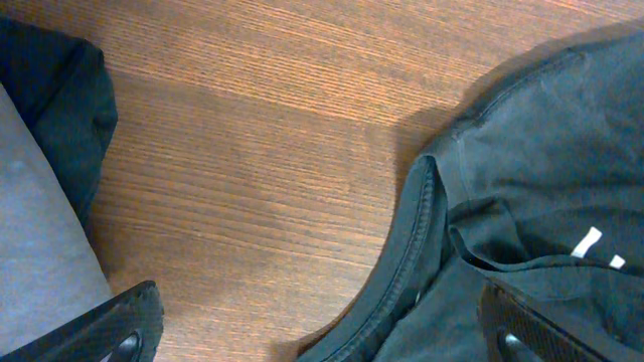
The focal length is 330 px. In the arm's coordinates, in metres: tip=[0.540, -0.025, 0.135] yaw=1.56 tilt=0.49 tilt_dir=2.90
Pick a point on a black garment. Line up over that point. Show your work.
Black garment: pixel (54, 79)
Spot straight below the gripper: (296, 233)
Offset right in the picture ≈ -0.130 m
Offset up in the picture ≈ 0.087 m
Picture right, in the arm's axes = (cos(yaw), sin(yaw)) = (cos(1.56), sin(1.56)) = (0.011, 1.000)
Picture up, in the arm's axes = (-sin(yaw), cos(yaw)) = (-1.000, 0.011)
Move = offset right · picture right + offset up · picture up = -0.130 · (0.011, 1.000) + 0.087 · (-1.000, 0.011) = (-0.088, -0.129) m
New position = tip + move = (0.540, -0.025) + (-0.088, -0.129) = (0.452, -0.154) m
Distance to move = √((-0.088)² + (-0.129)²) = 0.156 m
Lined up already (within 0.02 m)? 0.156 ≥ 0.02, so no
